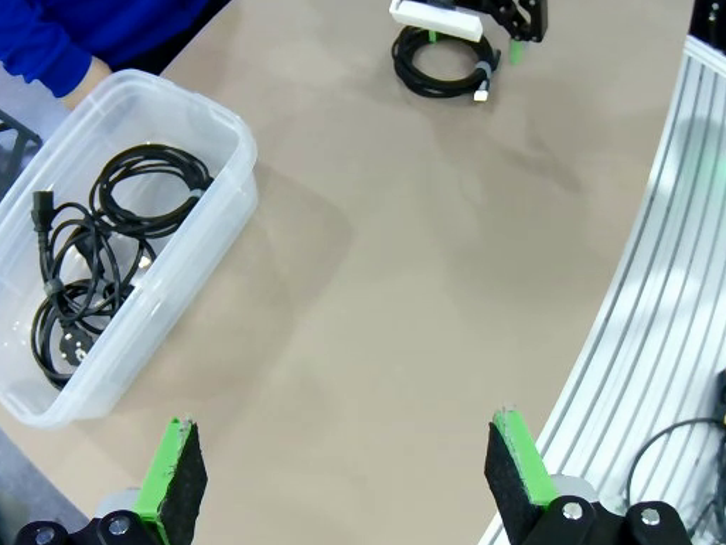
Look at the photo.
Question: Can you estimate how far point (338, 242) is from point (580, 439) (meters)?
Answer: They're about 0.377 m apart.

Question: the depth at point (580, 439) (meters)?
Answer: Close to 0.567 m.

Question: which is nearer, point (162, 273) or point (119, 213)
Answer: That would be point (162, 273).

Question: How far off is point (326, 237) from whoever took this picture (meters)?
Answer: That's 0.517 m.

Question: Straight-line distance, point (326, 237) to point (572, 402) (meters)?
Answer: Roughly 0.361 m.

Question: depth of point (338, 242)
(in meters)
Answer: 0.513 m or so.

